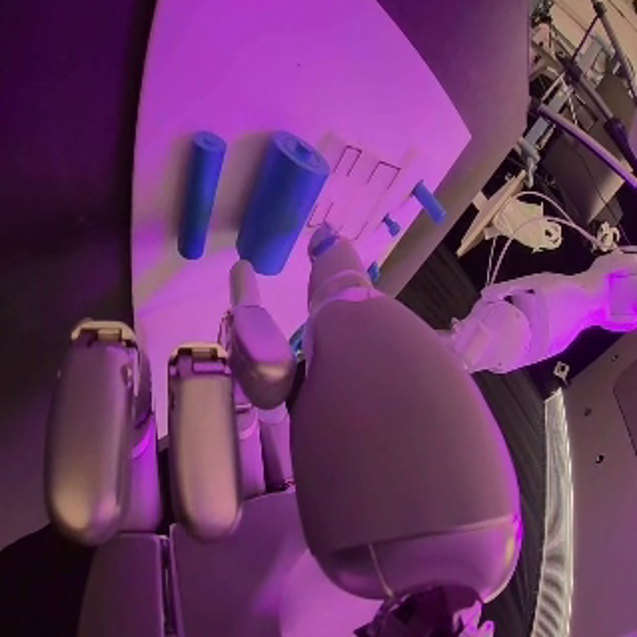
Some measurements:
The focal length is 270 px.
The camera sees pixel (124,76) at a depth of 6.2 cm.
The additional distance from the camera to pixel (382,102), beyond pixel (308,58), is 5.4 cm.
Pixel (470,338) has a depth from the camera of 36.9 cm.
Checking pixel (394,90) against pixel (534,324), the one with less depth is pixel (394,90).
From the lens, pixel (436,88) is about 18.2 cm away.
